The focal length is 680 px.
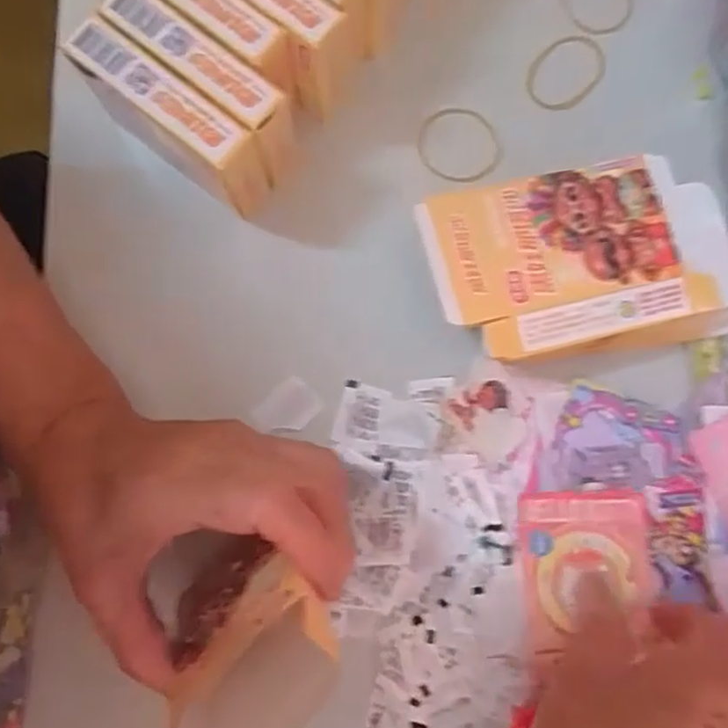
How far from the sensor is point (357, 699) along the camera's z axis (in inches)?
12.17

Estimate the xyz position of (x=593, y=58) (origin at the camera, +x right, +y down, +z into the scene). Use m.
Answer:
(0.126, -0.168, 0.368)

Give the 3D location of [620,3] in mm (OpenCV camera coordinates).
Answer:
(142, -199, 371)

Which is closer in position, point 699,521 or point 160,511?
point 160,511

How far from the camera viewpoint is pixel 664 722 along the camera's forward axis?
0.764 ft

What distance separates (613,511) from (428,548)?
92 mm

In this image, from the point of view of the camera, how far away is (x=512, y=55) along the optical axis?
1.192 feet

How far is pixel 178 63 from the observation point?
29.0 centimetres

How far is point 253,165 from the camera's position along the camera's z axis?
31.4 centimetres

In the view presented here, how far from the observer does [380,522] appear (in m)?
0.322

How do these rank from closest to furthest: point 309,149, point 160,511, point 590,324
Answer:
1. point 160,511
2. point 590,324
3. point 309,149

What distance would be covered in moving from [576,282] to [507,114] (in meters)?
0.108

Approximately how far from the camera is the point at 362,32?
329 millimetres

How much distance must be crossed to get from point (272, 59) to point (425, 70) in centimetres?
10.4

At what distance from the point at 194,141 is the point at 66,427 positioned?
0.130 meters

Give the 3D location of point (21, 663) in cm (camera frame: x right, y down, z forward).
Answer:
(-15.0, 13.2, 30.0)

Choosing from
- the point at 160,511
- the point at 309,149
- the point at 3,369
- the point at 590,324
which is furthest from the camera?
the point at 309,149

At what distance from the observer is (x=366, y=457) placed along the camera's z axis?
32.8 centimetres

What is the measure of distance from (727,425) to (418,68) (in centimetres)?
24.4

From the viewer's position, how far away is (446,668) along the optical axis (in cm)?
31.0

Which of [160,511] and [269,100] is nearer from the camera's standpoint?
[160,511]

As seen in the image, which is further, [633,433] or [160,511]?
[633,433]

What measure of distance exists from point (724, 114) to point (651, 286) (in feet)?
0.378
